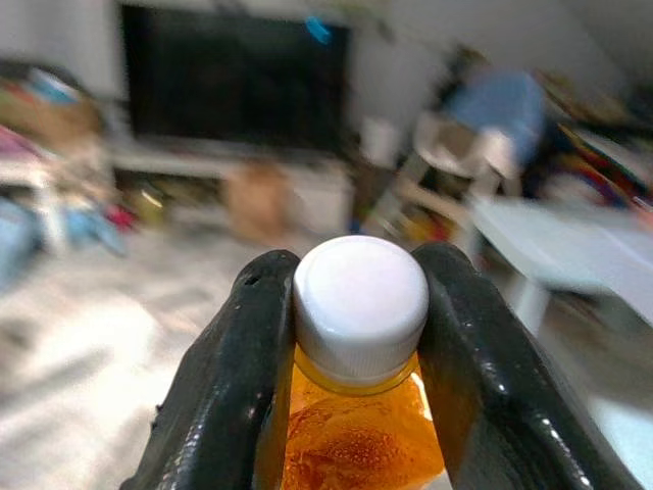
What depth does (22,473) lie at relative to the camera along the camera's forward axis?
0.913 meters

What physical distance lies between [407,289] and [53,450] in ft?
3.907

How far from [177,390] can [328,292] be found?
3.0 centimetres

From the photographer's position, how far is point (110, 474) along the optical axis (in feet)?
3.024

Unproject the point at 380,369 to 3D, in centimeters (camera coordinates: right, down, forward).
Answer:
(1.0, 2.4, 7.8)

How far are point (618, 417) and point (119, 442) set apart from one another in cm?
108.7

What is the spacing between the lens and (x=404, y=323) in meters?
0.074

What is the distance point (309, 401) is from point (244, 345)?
3.5cm

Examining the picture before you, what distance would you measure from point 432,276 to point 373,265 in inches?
0.44

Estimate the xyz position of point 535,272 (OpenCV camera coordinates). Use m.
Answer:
(0.502, 0.076, 0.990)

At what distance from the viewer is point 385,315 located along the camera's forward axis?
0.074 m

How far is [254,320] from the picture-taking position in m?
0.065

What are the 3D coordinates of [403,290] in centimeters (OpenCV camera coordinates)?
(1.4, 0.9, 7.8)

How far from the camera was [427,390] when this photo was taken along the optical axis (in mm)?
80

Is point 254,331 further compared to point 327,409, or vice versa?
point 327,409

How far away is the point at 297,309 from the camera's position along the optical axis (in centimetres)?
7.7

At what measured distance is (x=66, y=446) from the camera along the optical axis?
964 mm

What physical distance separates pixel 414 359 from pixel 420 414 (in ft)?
0.050

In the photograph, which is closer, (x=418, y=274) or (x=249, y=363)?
(x=249, y=363)

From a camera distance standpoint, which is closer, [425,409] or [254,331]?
[254,331]

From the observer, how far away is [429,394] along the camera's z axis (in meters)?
0.080
